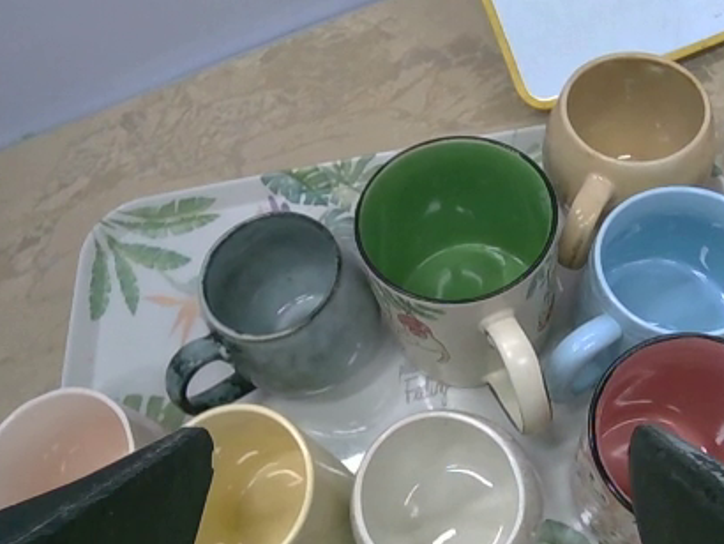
For the leaf-patterned tray located at column 131, row 251, what's the left/right correction for the gripper? Estimate: 22.6 cm left.
Camera-to-leaf-patterned tray located at column 131, row 251 range? The camera is 49.8 cm from the leaf-patterned tray located at column 131, row 251.
